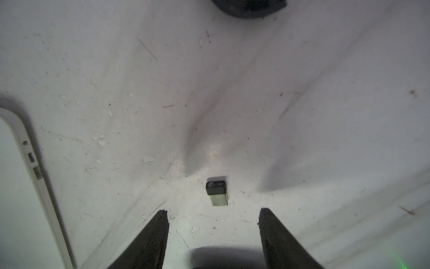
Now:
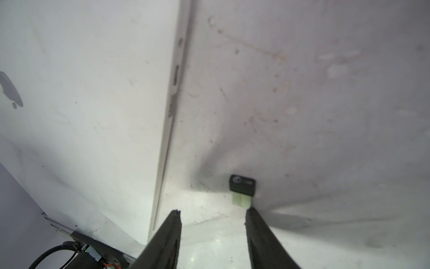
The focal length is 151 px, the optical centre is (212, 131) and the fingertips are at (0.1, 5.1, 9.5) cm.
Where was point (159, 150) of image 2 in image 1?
[41, 208]
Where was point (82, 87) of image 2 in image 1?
out of view
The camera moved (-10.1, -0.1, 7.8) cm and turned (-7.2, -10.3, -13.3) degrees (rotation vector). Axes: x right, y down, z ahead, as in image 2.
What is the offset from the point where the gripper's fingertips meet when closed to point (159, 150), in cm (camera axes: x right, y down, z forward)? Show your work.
Match in image 1: (41, 208)
Lens distortion: small
With the camera's turn undone = (41, 208) rotated by (7.2, 10.3, 13.3) degrees = (89, 145)
Disparity in x = 89 - 159 = -70 px
Pixels from centre = 89 - 212 = -123 px
Depth = (focal length * move right - pixels from centre * move ahead) / disparity = (151 * (-10.1) - (-123) * 7.8) / (-70) = (-1525.1 - (-959.4)) / (-70) = -565.7 / (-70) = 8.1 cm
Right of the camera = (x - centre x) * depth / focal length = (159 - 212) * 8.1 / 151 = -2.8 cm
Down from the camera = (y - centre y) * depth / focal length = (150 - 131) * 8.1 / 151 = 1.0 cm
Offset = (right, down, depth) - fingertips = (-2.8, 1.0, 8.1) - (0.1, 5.1, 9.5) = (-2.9, -4.1, -1.4) cm
Between the fingers? no
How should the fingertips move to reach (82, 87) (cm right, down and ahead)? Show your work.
Match in image 1: out of view, so can't triangulate
Depth ~ 8.5 cm
Right of the camera ~ -7.3 cm
Down from the camera ~ -2.3 cm
Offset = (right, down, depth) - fingertips = (-7.3, -2.3, 8.5) - (0.1, 5.1, 9.5) = (-7.4, -7.4, -1.0) cm
Between the fingers? no
